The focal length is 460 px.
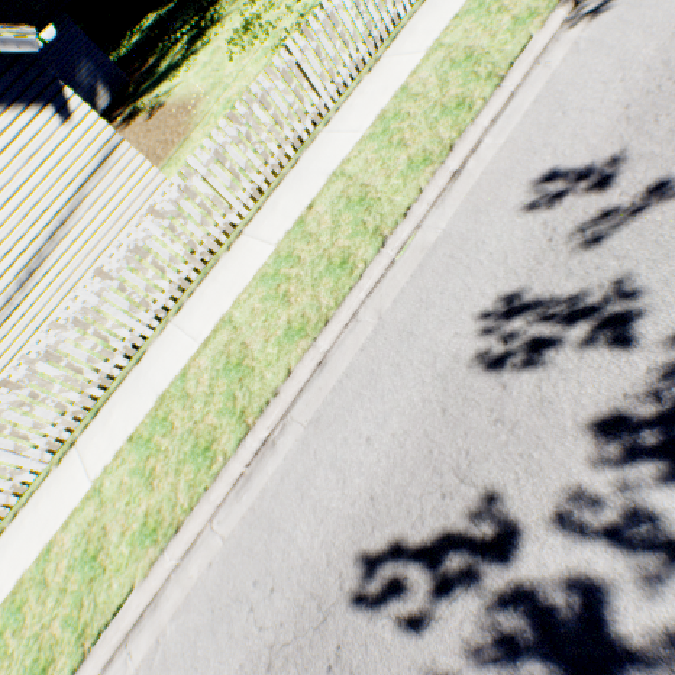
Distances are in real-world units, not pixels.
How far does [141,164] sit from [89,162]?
3.01 feet

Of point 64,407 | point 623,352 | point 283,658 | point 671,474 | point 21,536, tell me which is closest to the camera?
point 671,474

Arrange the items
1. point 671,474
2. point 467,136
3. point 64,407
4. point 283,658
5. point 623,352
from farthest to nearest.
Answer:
point 64,407, point 467,136, point 283,658, point 623,352, point 671,474

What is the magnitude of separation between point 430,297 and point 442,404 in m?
1.24

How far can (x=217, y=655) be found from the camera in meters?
4.04

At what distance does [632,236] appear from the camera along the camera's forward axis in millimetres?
3774

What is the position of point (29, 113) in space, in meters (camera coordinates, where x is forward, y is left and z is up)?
(8.20, 5.19, 3.80)

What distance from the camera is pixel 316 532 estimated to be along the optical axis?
4090mm

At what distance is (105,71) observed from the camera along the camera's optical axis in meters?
21.1

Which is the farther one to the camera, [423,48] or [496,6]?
[423,48]

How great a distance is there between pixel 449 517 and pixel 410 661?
97 cm

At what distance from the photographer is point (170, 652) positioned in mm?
4339

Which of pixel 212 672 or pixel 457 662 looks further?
pixel 212 672

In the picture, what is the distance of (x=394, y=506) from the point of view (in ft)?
12.4

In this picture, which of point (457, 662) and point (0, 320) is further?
point (0, 320)

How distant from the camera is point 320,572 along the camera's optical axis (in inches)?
152

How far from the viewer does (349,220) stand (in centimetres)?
605

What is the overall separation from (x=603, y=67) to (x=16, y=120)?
29.3 feet

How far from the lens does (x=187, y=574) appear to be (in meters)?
4.70

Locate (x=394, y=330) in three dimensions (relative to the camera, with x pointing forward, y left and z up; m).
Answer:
(4.78, -0.61, 0.07)

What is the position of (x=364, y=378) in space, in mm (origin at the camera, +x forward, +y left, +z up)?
(4682, -287, -415)

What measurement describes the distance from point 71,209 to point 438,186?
7137mm

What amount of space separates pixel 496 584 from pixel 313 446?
2097mm
